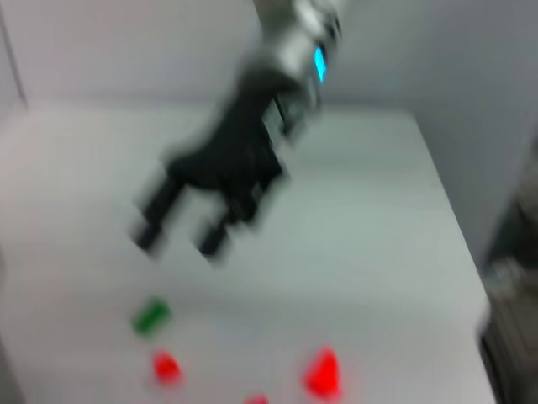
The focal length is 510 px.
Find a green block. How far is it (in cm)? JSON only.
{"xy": [155, 313], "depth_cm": 47.0}
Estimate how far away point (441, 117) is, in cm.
81.6
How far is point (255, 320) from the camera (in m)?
0.458
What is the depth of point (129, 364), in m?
0.421
